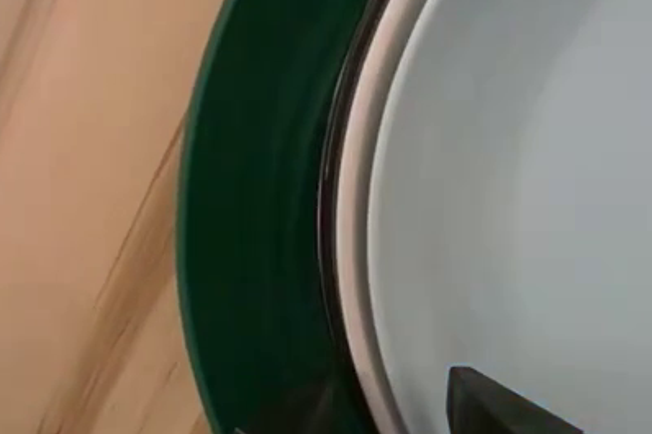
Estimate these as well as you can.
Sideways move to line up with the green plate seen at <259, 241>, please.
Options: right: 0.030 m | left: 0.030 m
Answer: left: 0.030 m
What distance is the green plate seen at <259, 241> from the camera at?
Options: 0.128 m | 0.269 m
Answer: 0.128 m
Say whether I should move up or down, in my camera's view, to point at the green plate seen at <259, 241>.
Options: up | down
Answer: up
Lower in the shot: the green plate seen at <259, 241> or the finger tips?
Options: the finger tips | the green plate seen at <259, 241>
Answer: the finger tips
